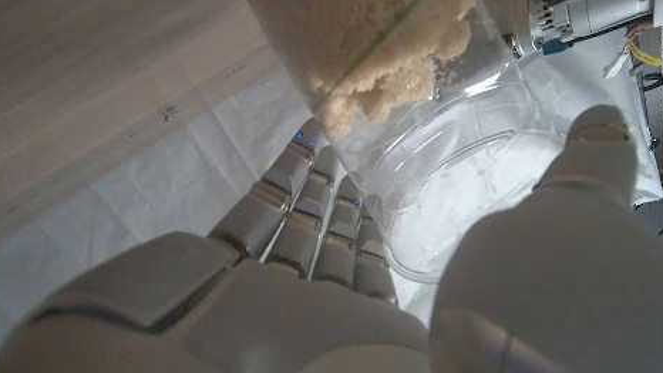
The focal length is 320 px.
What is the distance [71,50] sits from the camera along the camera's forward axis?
126 mm

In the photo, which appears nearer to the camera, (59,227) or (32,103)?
(32,103)

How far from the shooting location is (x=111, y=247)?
637 mm

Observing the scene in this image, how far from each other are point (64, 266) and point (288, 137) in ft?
1.557

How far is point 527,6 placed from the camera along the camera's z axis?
0.250 m

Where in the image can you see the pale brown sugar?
(349, 27)

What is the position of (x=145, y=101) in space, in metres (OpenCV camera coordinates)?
(-0.145, -0.061, 0.266)

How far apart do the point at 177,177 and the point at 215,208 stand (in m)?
0.088

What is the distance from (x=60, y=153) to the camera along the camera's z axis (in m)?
0.256

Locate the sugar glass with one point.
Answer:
[448,155]

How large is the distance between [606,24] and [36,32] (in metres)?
0.323

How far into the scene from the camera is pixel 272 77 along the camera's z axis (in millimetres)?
646

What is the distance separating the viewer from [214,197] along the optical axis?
65.8cm

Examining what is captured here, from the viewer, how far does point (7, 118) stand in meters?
0.147

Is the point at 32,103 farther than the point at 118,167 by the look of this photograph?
No

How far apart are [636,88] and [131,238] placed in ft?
4.273

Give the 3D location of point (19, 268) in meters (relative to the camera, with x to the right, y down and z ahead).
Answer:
(-0.563, 0.140, 0.610)

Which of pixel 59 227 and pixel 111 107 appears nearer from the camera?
pixel 111 107

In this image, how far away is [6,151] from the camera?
18.3 centimetres
